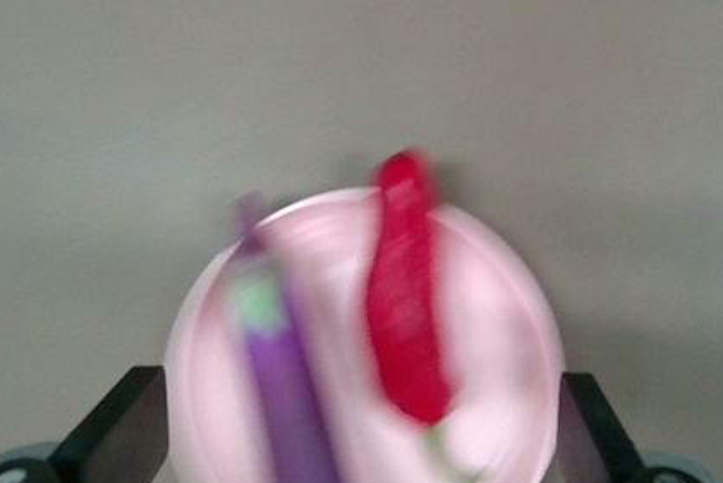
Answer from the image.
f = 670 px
how far in front of the tool tip is the plate @ (512,306), along the approach 18.4cm
Is the plate @ (512,306) further left than the gripper is? True or false? false
